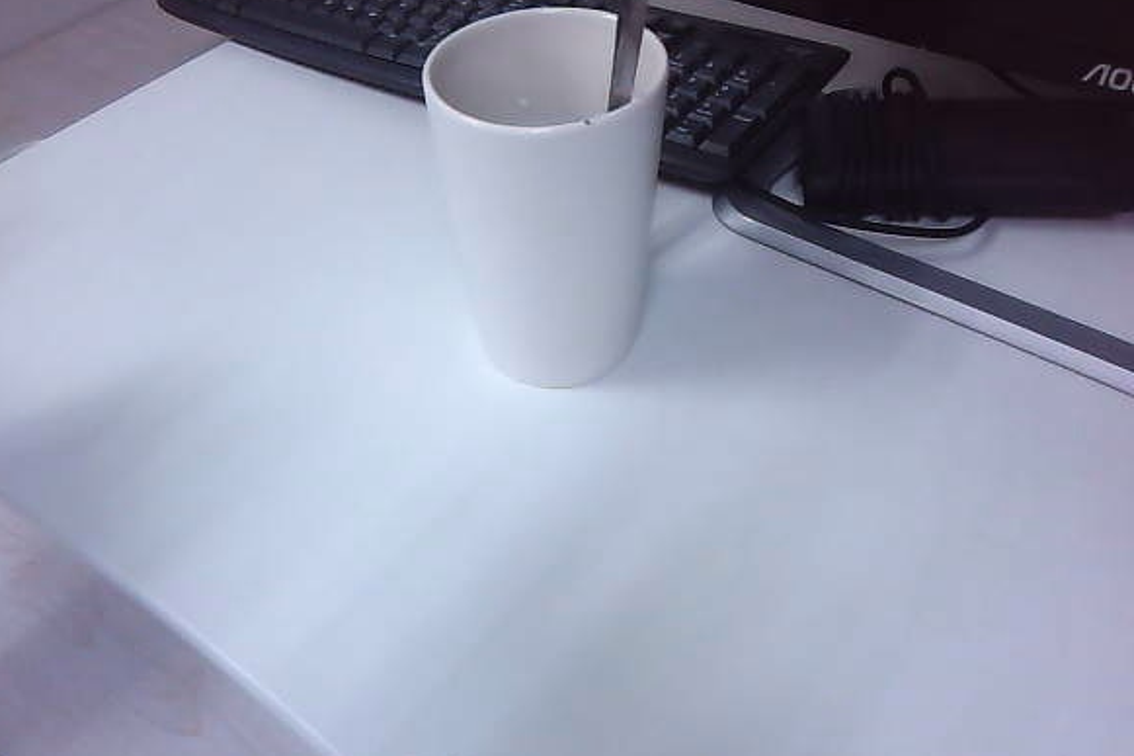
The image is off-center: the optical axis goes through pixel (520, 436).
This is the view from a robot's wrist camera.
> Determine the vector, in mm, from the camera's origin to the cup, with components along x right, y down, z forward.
(8, -87, 289)
